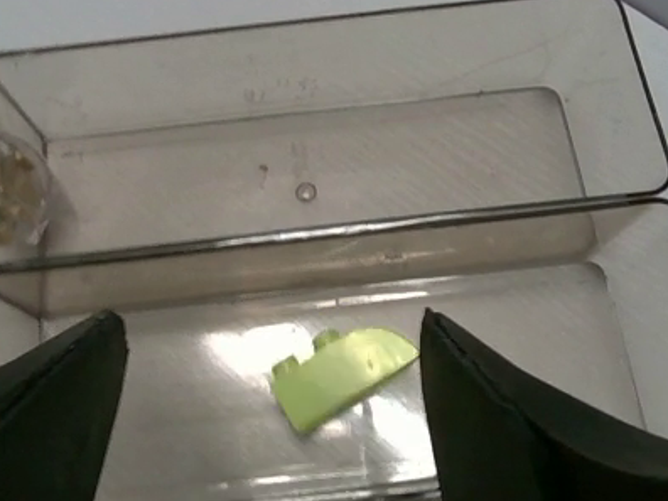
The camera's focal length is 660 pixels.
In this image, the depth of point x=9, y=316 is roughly 8.8 inches.
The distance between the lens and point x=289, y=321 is 10.0 inches.
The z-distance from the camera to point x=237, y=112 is 10.9 inches.
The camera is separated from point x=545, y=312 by 10.1 inches.
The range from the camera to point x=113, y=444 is 9.4 inches.
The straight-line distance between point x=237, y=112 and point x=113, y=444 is 5.5 inches.
